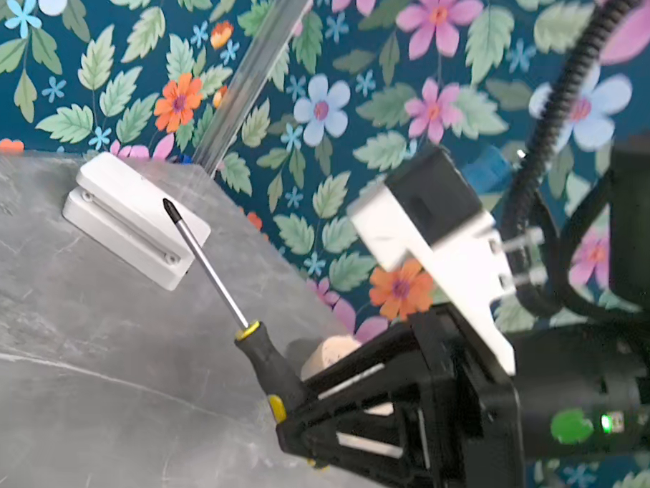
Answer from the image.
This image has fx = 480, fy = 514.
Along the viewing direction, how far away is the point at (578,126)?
62.1 cm
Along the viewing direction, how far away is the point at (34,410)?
29.0 cm
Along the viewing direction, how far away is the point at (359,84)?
70.6 cm
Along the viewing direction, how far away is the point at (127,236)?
45.7 cm
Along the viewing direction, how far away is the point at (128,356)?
38.6 cm
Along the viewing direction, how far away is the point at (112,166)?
47.5 cm
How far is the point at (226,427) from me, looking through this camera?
40.4 cm
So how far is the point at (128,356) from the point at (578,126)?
53.4 cm
